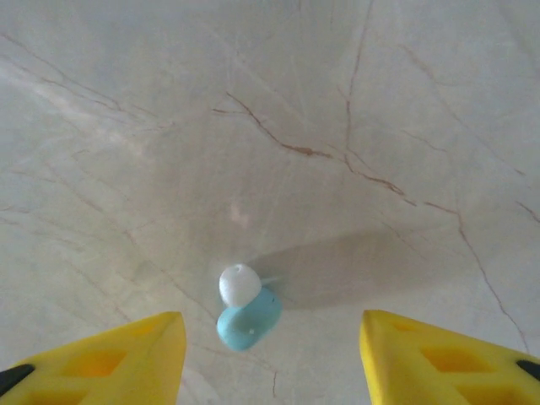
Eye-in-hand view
Depth reading at pixel (210, 369)? [centimeters] A rough figure will do. Reply in plain English.
Around 13 cm.
Assess if pixel (72, 138) is at a larger distance from the camera than pixel (497, 299).
no
distance camera pixel (301, 188)
[centimeters] A rough figure will do. Reply in plain English.
Close to 9 cm.
